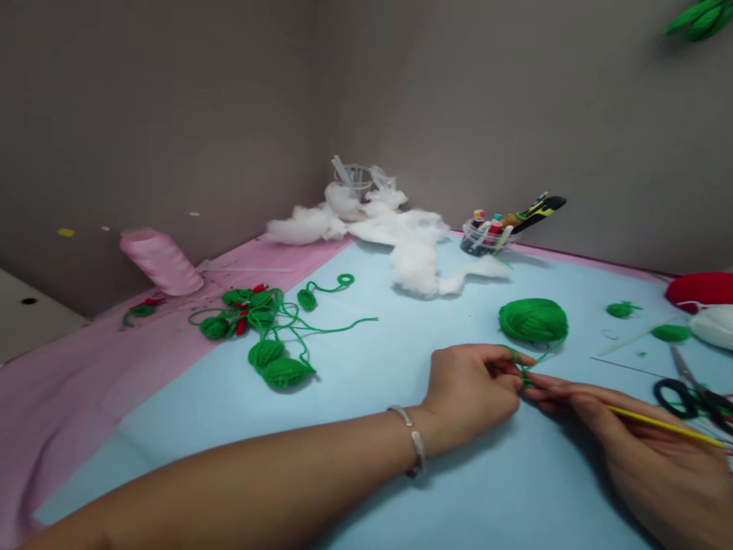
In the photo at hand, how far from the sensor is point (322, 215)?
0.422 meters

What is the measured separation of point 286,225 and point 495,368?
38.7 cm

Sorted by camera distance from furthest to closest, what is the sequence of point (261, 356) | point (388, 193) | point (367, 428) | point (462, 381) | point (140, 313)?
1. point (388, 193)
2. point (140, 313)
3. point (261, 356)
4. point (462, 381)
5. point (367, 428)

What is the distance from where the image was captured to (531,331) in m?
0.273

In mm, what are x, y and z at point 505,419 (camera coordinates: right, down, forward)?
(105, 146, 184)

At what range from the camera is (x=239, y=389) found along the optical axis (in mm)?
223

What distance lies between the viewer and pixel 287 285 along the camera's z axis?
0.354 m

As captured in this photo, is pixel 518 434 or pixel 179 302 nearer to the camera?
pixel 518 434

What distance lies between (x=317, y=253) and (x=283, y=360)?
0.870 feet

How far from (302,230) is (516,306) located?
349 mm

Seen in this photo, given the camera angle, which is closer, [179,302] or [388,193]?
[179,302]

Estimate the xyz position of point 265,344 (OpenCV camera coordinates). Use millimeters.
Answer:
(-103, 94, 243)

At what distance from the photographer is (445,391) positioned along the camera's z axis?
0.195 m

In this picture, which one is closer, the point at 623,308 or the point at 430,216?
the point at 623,308

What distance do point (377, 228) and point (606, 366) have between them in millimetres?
399

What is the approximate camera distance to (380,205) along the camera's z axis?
47.4 centimetres

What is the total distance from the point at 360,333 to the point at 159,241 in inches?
10.66

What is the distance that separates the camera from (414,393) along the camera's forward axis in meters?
0.238

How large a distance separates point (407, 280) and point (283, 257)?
0.225m

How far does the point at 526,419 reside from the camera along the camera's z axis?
22.3 cm

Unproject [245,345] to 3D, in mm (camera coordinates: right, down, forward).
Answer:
(-138, 107, 270)

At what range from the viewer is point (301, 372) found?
0.749 ft

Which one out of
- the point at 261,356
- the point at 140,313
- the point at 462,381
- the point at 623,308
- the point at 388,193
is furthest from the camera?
the point at 388,193
